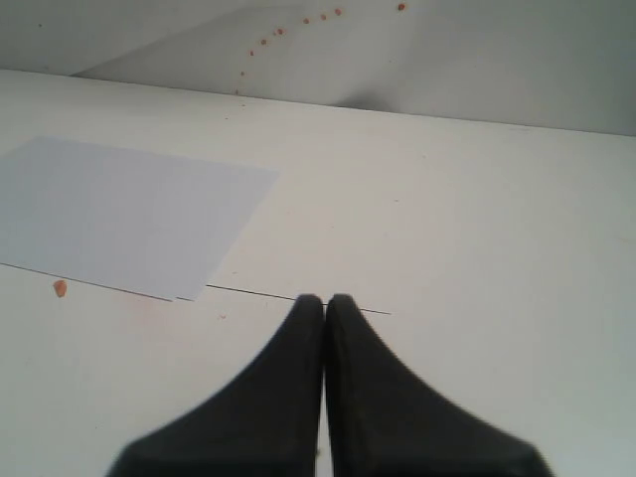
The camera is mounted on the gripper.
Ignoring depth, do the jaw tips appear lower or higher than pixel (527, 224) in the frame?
lower
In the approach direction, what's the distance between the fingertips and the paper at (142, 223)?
about 32.6 cm
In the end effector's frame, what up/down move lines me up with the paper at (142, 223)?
8.9 cm down
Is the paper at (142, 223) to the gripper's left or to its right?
left
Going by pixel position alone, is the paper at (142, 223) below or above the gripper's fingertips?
above
